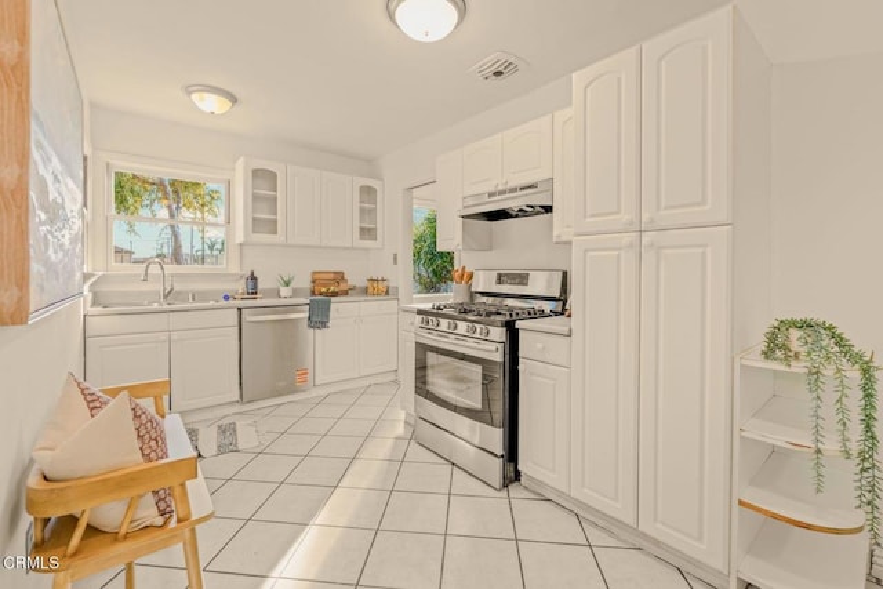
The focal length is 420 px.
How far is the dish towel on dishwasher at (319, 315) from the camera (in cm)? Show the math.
Edge pixels: (319, 296), (319, 329)
True size ≈ 31.3 cm
Apparent size = 329 − 296 = 33 px
Distance = focal length × true size ÷ apparent size = 420 × 31.3 ÷ 33 = 398.4 cm
